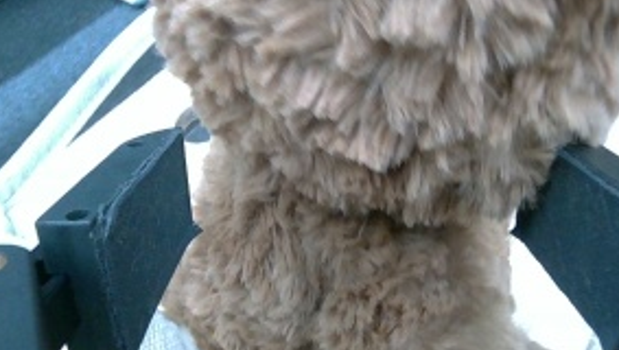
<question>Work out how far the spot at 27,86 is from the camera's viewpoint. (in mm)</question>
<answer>Depth: 1488 millimeters.</answer>
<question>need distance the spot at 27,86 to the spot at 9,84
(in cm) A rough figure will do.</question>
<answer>Straight line: 7 centimeters.</answer>
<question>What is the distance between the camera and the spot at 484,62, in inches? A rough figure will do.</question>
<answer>It's roughly 3 inches from the lens.</answer>
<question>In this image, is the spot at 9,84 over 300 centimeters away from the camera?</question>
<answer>no</answer>
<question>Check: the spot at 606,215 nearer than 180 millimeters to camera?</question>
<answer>yes</answer>
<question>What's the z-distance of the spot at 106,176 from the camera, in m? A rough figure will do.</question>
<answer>Roughly 0.08 meters from the viewpoint.</answer>
